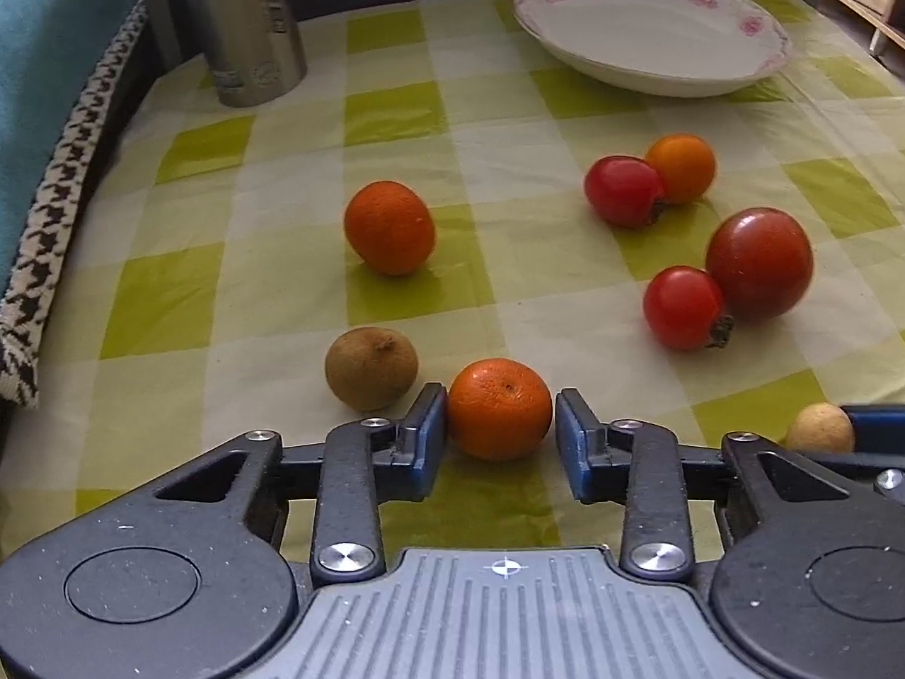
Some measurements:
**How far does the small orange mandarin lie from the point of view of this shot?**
Estimated at 135mm.

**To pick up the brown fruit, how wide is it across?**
It's about 29mm across.

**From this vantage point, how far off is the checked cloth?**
273mm, roughly.

